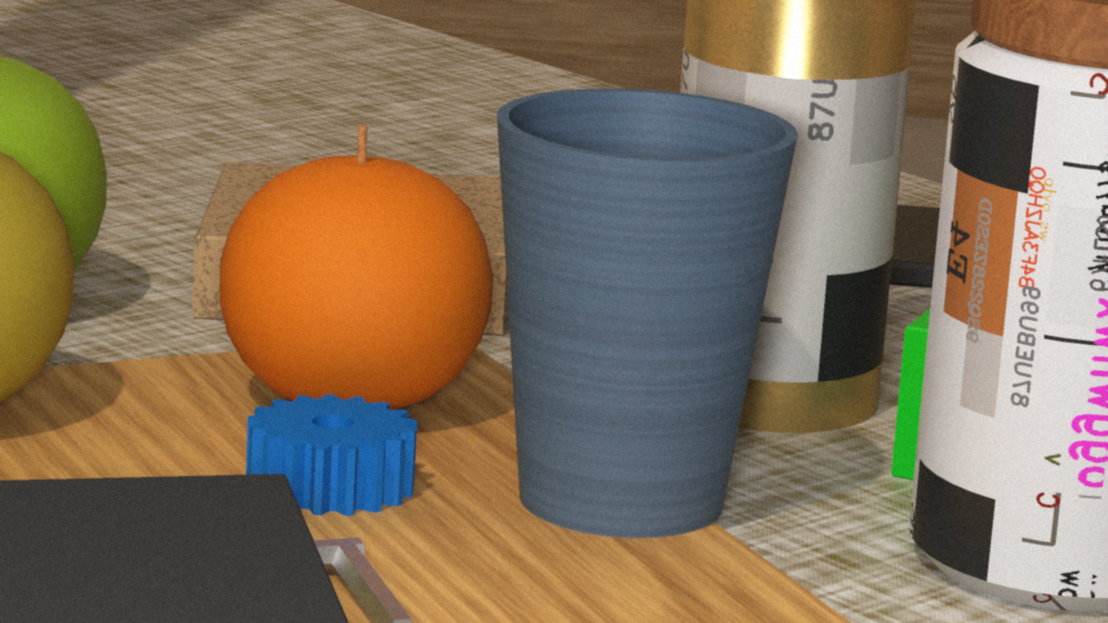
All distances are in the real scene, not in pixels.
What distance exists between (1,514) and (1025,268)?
252mm

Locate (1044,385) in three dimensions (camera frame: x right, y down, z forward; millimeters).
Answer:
(117, 18, 755)

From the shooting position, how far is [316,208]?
846 mm

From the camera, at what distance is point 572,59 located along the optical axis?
13.374 ft

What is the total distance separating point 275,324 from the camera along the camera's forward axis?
84.5 cm

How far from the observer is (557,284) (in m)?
0.78

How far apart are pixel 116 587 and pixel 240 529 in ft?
0.13

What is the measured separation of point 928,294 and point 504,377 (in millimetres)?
181

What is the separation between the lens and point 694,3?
878 mm

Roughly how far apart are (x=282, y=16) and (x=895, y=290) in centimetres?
44.2

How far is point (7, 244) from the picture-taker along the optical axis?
821mm

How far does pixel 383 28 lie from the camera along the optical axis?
4.527 ft

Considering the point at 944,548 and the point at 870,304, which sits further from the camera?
the point at 870,304

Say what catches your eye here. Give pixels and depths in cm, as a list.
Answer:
- gear (335, 452): 80.0 cm

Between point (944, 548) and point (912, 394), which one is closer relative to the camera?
point (944, 548)

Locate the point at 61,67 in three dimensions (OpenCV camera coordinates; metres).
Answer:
(-0.198, -0.098, 1.273)

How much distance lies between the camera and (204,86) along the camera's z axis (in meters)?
1.26

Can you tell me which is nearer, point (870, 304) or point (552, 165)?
point (552, 165)
